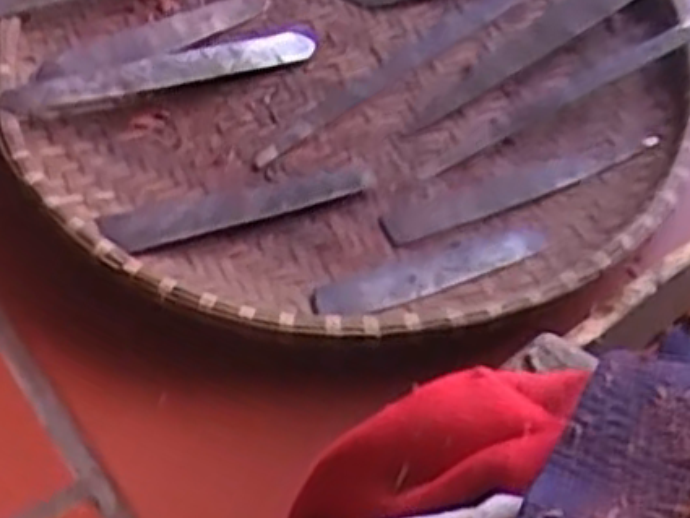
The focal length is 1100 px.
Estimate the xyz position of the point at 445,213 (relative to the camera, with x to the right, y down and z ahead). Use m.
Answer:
(0.046, -0.021, 0.507)

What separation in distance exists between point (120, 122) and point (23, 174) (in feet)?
0.207

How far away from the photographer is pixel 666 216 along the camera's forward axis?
0.476 m

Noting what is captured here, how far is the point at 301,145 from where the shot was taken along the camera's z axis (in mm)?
525

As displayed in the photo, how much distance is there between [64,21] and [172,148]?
9.2 cm

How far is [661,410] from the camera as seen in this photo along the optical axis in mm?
285

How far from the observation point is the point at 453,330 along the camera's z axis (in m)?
0.446

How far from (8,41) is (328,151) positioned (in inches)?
6.42

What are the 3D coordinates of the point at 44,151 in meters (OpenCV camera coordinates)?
(-0.142, -0.050, 0.510)

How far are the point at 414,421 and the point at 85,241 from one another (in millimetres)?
210

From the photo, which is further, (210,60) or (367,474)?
(210,60)

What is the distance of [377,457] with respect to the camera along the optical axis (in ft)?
1.023

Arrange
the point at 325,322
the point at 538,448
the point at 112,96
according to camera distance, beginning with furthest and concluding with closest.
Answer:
the point at 112,96
the point at 325,322
the point at 538,448

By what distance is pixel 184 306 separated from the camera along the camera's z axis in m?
0.451

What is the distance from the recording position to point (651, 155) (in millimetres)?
516

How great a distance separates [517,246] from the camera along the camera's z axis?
49.3 centimetres

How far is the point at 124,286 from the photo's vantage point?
45.6 centimetres

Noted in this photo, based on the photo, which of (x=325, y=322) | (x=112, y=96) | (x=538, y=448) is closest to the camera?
(x=538, y=448)

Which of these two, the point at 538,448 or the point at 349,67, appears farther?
the point at 349,67

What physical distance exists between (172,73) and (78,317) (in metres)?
0.136

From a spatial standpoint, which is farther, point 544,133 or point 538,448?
point 544,133

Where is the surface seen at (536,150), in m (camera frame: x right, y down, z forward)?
(0.091, -0.052, 0.528)

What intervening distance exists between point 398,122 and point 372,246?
6.9 cm
